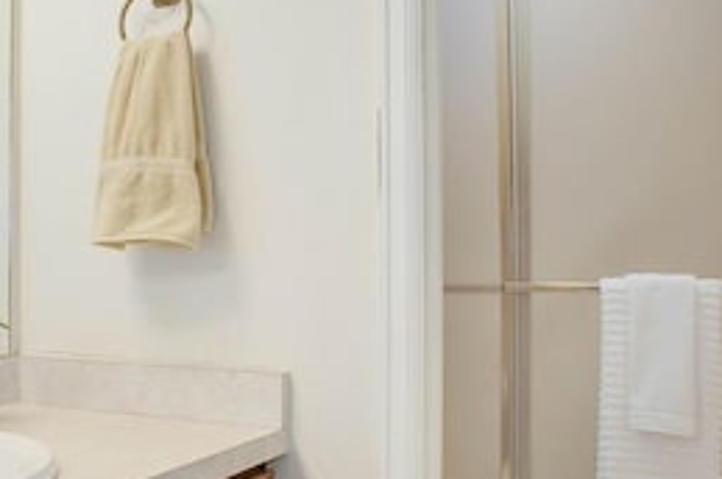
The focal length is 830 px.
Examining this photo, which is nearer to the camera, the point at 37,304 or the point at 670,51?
the point at 37,304

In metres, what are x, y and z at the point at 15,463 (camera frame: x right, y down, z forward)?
(-0.45, 0.29, 1.01)

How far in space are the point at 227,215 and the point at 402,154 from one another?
325mm

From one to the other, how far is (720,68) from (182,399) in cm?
174

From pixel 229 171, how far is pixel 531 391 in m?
1.36

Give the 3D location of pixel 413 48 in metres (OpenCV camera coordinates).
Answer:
(0.07, -0.30, 1.33)

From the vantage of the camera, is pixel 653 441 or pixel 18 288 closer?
pixel 18 288

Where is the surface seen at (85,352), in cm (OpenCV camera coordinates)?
(-53, 22, 151)

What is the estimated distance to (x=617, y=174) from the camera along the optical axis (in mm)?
2447

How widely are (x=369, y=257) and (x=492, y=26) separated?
140cm

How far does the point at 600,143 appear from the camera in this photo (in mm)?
2461

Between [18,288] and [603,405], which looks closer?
[18,288]

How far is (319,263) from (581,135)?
1.33 meters

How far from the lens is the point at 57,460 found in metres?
1.05

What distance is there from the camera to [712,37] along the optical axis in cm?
240

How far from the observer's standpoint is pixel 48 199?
1.54 m

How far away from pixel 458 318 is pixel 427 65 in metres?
1.27

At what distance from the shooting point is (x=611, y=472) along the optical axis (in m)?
2.25

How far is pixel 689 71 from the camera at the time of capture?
2412 mm

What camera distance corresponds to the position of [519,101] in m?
2.51

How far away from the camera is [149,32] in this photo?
1488 mm
